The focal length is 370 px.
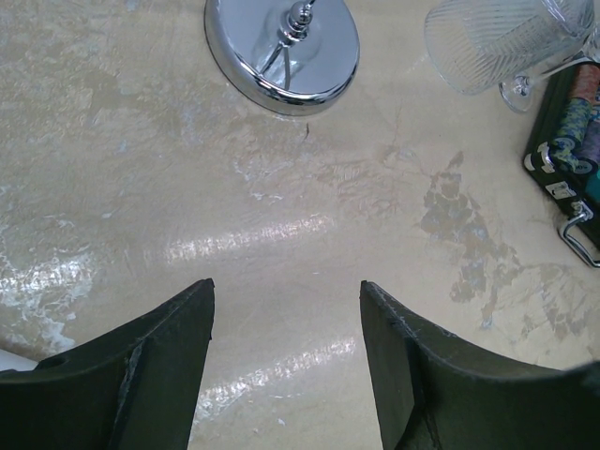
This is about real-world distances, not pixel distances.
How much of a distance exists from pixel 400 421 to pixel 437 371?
0.102 ft

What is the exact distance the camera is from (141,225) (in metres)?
0.266

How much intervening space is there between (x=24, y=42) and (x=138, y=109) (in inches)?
3.15

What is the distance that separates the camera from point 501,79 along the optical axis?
242 millimetres

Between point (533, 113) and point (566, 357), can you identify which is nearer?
point (566, 357)

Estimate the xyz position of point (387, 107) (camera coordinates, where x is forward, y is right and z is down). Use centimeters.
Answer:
(38.6, 8.6, -12.8)

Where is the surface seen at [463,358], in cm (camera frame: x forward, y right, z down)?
(7.2, 3.1, 2.6)

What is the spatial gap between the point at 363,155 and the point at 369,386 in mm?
220

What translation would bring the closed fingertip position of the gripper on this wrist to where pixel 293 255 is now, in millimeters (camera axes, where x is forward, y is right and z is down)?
(169, -2, -1)

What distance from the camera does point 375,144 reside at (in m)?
0.372

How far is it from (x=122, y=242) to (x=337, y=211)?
18.3 centimetres

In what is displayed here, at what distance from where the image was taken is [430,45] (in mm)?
242

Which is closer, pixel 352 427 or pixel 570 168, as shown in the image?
pixel 352 427

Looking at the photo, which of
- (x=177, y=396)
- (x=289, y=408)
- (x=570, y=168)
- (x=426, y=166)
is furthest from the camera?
(x=570, y=168)

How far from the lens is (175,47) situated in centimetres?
29.4

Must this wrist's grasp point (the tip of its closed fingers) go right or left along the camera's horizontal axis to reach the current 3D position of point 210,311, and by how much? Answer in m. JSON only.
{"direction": "left", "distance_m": 0.029}

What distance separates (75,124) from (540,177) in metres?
0.510

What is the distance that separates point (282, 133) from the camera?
1.074 ft

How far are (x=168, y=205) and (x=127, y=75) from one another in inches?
4.09

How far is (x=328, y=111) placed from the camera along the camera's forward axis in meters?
0.352

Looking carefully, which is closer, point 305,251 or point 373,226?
point 305,251

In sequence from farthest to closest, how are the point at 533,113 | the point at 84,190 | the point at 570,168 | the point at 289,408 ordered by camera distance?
the point at 533,113 → the point at 570,168 → the point at 289,408 → the point at 84,190

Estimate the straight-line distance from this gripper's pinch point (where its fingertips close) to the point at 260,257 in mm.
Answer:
158

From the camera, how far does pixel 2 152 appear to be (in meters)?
0.235

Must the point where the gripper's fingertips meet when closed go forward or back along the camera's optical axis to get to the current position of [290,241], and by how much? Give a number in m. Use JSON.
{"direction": "forward", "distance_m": 0.169}

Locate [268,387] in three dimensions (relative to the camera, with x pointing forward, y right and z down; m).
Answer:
(0.293, -0.030, 0.128)

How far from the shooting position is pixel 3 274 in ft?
0.746
